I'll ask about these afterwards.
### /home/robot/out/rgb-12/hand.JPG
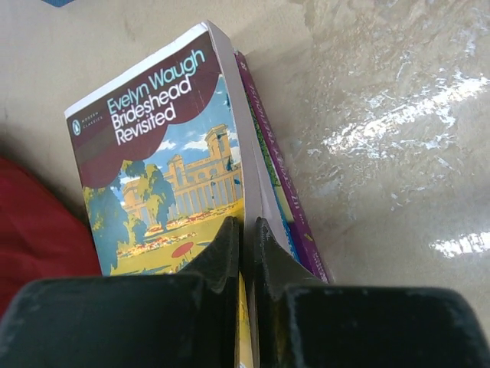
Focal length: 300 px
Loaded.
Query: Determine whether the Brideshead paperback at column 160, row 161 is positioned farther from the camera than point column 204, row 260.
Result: Yes.
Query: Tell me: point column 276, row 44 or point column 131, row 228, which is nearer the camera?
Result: It's point column 131, row 228.
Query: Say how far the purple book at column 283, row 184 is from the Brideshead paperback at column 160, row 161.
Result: Around 7.8 cm.
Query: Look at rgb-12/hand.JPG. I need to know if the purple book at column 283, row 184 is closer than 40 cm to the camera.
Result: Yes.
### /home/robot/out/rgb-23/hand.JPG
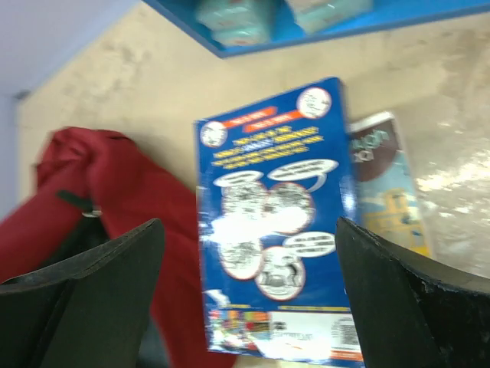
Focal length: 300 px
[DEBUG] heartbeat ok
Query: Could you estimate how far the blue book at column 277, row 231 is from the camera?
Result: Depth: 22.4 cm.
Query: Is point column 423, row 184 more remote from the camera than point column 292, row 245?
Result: Yes.
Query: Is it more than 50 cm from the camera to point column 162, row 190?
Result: No.
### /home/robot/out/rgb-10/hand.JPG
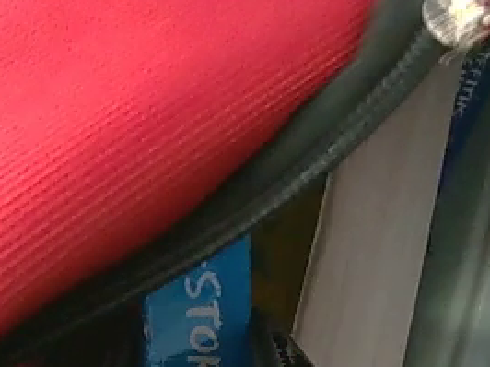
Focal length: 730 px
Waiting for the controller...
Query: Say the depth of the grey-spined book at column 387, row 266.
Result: 21.7 cm.
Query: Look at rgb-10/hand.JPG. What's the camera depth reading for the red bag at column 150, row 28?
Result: Its depth is about 9.5 cm.
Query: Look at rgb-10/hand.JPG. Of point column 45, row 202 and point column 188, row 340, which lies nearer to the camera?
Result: point column 45, row 202
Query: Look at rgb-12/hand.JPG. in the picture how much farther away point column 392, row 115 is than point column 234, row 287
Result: 11.5 cm farther.
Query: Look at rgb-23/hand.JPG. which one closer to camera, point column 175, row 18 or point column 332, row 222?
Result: That's point column 332, row 222.
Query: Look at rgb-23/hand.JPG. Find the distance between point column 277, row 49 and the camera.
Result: Approximately 35.0 cm.
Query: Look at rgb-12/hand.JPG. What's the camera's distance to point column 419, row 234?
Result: Around 18.3 cm.
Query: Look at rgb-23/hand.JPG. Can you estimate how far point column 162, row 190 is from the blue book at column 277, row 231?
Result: Approximately 16.0 cm.
